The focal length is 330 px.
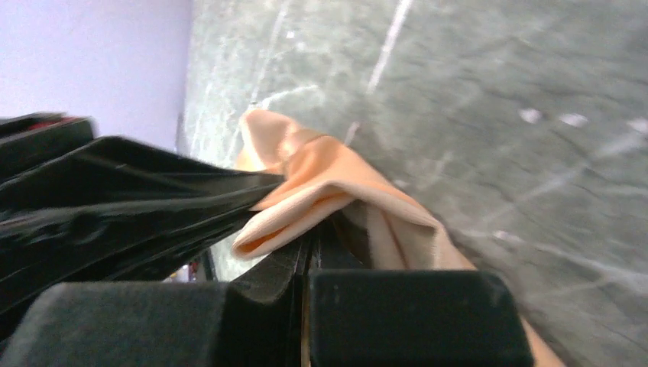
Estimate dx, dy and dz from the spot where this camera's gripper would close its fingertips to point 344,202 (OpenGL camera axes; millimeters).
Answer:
(11, 11, 26)

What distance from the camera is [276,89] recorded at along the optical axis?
24.6 centimetres

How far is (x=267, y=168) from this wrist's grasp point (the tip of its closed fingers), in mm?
35

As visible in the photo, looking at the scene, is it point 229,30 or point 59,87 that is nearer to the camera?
point 229,30

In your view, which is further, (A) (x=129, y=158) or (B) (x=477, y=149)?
(A) (x=129, y=158)

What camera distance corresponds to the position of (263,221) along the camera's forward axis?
115mm

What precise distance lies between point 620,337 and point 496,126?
6.0cm

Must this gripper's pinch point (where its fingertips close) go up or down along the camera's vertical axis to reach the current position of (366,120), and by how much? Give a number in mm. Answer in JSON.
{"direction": "up", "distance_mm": 47}

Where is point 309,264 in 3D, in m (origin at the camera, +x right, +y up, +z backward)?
(-0.006, -0.023, -0.091)

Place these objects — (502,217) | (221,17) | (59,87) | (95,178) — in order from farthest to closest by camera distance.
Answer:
(59,87) → (221,17) → (95,178) → (502,217)

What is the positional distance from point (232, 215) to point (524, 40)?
11.3cm

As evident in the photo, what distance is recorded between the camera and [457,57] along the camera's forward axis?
0.11 meters

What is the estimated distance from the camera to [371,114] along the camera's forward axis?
0.494 ft

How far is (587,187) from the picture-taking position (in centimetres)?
8.0

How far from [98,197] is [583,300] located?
155mm

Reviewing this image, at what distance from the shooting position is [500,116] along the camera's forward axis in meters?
0.10

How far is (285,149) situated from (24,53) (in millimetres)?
593

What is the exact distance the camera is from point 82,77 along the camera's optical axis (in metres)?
0.56

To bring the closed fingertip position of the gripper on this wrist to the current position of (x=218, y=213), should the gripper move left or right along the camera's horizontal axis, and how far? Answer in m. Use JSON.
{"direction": "left", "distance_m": 0.036}

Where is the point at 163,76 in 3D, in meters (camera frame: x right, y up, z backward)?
(-0.308, 0.194, -0.608)

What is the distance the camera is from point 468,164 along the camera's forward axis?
10.9 centimetres

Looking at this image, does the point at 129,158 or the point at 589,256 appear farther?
the point at 129,158

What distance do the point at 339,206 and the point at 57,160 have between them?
98 millimetres

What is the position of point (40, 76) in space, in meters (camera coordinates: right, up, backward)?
(-0.469, 0.170, -0.531)

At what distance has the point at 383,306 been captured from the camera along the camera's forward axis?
0.03m

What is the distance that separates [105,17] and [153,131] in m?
0.22

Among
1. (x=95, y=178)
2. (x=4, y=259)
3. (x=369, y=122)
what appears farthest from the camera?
(x=369, y=122)
